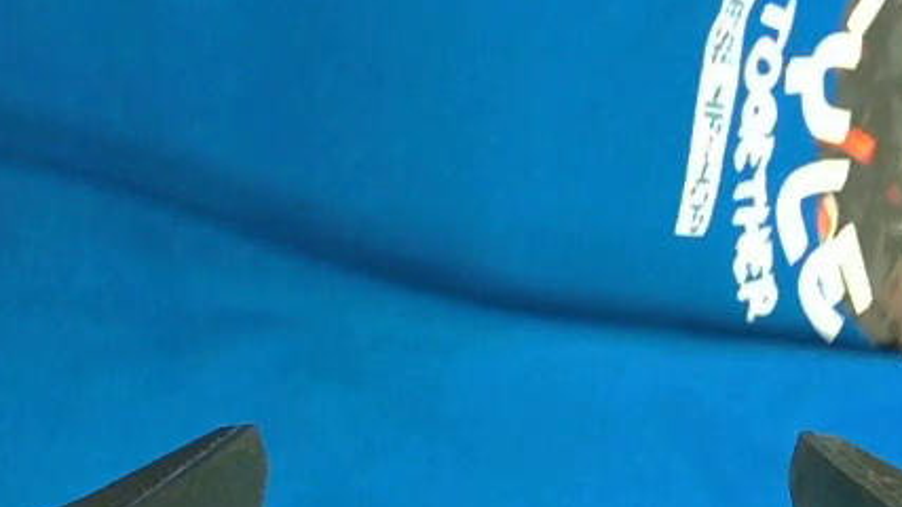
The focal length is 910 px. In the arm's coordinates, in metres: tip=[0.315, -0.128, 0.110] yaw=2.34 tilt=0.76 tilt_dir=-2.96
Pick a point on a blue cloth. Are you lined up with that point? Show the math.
Blue cloth: pixel (277, 146)
Spot straight below the gripper: (344, 319)
Offset right in the image ≈ -0.015 m
Offset up in the image ≈ 0.044 m
Image right, in the arm's axes = (cos(yaw), sin(yaw)) = (cos(2.34), sin(2.34)) = (-0.696, 0.718)
Image up, in the arm's axes = (-sin(yaw), cos(yaw)) = (-0.718, -0.696)
Move = offset right × image right + offset up × image up = -0.015 × (-0.696, 0.718) + 0.044 × (-0.718, -0.696) = (-0.021, -0.041) m
New position = tip + move = (0.315, -0.128) + (-0.021, -0.041) = (0.294, -0.169) m
Distance to move = √((-0.021)² + (-0.041)²) = 0.046 m
Lined up (within 0.02 m)? 0.046 ≥ 0.02, so no
